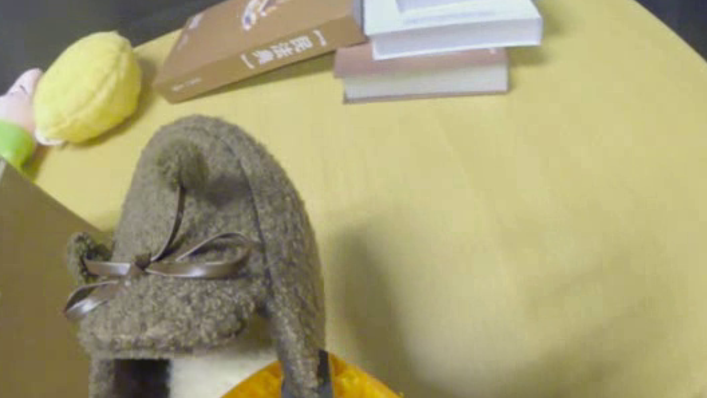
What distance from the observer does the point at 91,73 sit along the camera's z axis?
0.451 meters

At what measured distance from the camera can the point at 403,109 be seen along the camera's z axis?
0.419m

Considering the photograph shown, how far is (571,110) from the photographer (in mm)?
376

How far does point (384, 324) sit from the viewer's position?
0.319 meters

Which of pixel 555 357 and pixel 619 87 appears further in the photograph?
pixel 619 87

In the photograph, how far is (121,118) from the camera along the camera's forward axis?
49.6 centimetres

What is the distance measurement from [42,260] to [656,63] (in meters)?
0.638

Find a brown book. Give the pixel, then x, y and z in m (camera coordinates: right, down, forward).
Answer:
(259,44), at (-0.099, -0.190, 0.437)

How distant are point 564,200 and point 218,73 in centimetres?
39.1

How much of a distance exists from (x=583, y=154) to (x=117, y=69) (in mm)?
531

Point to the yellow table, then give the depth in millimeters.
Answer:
[584, 232], 316 millimeters

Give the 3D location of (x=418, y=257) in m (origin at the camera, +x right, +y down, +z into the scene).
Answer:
(0.051, 0.053, 0.341)

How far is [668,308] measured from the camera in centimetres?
26.4

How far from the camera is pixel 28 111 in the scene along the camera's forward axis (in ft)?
1.724

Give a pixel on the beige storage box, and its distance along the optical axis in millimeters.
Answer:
(15,339), 231 millimeters

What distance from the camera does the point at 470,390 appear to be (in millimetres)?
276

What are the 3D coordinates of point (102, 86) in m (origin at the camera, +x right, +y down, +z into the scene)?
(-0.302, -0.158, 0.455)

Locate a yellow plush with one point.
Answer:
[89,87]

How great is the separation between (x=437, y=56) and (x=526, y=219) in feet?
0.629

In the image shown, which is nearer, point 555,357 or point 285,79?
point 555,357

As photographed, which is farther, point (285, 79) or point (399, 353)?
point (285, 79)

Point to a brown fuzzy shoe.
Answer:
[202, 259]
